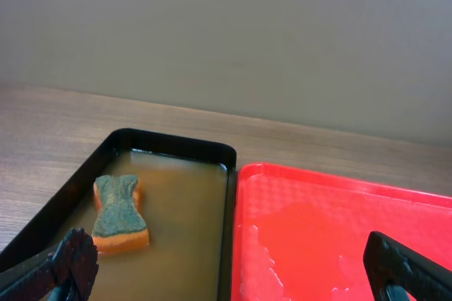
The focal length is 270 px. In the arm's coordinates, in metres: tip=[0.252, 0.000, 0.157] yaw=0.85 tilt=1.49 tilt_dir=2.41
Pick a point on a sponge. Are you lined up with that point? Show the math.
Sponge: pixel (119, 214)
Where the gripper would land if it went straight down: below the image
Gap right in the image ~ -0.092 m
Gap up in the image ~ 0.138 m
Image right, in the arm's axes = (cos(yaw), sin(yaw)) = (cos(0.85), sin(0.85)) = (0.660, 0.751)
Image up, in the arm's axes = (-sin(yaw), cos(yaw)) = (-0.751, 0.660)
Move = gap right * image right + gap up * image up = -0.092 * (0.660, 0.751) + 0.138 * (-0.751, 0.660) = (-0.164, 0.022) m
Goal = tip + move = (0.252, 0.000) + (-0.164, 0.022) = (0.088, 0.022) m
Distance to move = sqrt((-0.164)**2 + 0.022**2) = 0.165 m
Lined up (within 0.02 m)? 0.165 >= 0.02, so no
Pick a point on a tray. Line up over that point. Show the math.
Tray: pixel (363, 226)
Where the gripper would land if it went straight down: below the image
Gap right in the image ~ 0.212 m
Gap up in the image ~ 0.201 m
Image right, in the arm's axes = (cos(yaw), sin(yaw)) = (cos(0.85), sin(0.85)) = (0.660, 0.751)
Image up, in the arm's axes = (-sin(yaw), cos(yaw)) = (-0.751, 0.660)
Move = gap right * image right + gap up * image up = 0.212 * (0.660, 0.751) + 0.201 * (-0.751, 0.660) = (-0.011, 0.292) m
Goal = tip + move = (0.252, 0.000) + (-0.011, 0.292) = (0.241, 0.292) m
Distance to move = sqrt((-0.011)**2 + 0.292**2) = 0.292 m
Lined up to begin with (within 0.02 m)? 0.292 >= 0.02, so no
